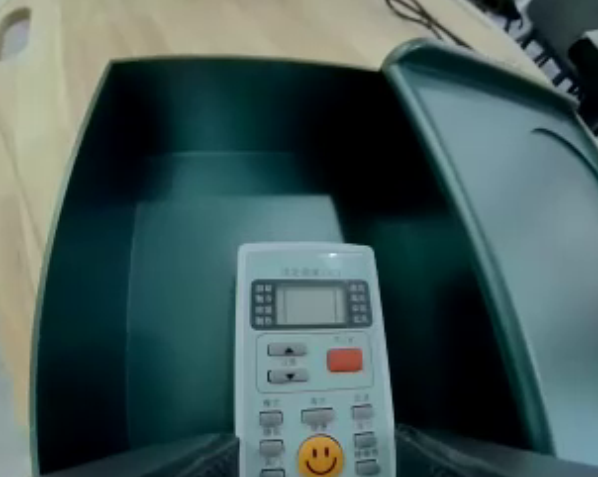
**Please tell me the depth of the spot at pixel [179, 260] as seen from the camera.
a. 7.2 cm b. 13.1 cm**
b.

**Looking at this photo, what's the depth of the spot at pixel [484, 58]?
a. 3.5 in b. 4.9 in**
b.

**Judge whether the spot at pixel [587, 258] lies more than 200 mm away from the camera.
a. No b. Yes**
a.

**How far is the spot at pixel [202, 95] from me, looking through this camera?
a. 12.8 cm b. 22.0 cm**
a.

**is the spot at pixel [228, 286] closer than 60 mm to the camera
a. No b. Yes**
a.

